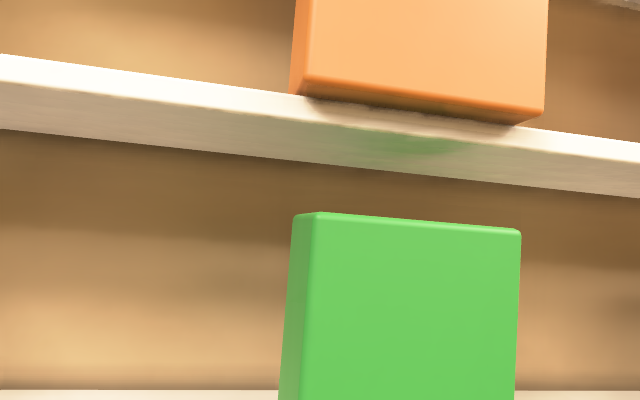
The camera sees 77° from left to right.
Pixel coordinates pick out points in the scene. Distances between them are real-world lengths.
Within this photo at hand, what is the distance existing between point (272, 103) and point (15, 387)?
1.910 ft

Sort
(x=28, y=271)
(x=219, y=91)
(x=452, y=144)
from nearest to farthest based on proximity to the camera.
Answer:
(x=219, y=91) → (x=452, y=144) → (x=28, y=271)

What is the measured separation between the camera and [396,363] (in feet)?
1.232

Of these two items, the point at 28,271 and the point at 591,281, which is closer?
the point at 28,271

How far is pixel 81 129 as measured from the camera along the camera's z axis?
0.545m

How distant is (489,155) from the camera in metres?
0.504

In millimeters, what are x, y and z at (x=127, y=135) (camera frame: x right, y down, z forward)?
(-270, -90, 561)

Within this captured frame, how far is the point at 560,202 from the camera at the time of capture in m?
0.788

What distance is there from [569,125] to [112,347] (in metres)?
0.922

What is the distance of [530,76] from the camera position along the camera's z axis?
1.375 feet

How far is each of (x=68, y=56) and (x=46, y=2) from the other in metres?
0.090

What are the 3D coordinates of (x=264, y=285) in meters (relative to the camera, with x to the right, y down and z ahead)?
(-0.093, 0.143, 0.670)

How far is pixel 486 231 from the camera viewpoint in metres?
0.401

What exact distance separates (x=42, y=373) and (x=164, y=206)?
30.3cm

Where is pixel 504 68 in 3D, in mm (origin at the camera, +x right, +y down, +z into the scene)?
(191, -136, 414)

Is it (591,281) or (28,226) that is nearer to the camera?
(28,226)

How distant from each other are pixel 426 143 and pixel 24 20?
0.639 meters

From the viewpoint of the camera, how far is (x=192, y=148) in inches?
24.64

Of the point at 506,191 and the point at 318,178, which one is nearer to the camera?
the point at 318,178

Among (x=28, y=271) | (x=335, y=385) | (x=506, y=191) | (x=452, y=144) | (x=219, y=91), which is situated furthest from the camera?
(x=506, y=191)

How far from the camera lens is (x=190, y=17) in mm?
670

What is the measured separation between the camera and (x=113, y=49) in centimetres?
64.4

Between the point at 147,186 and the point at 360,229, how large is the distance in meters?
0.416
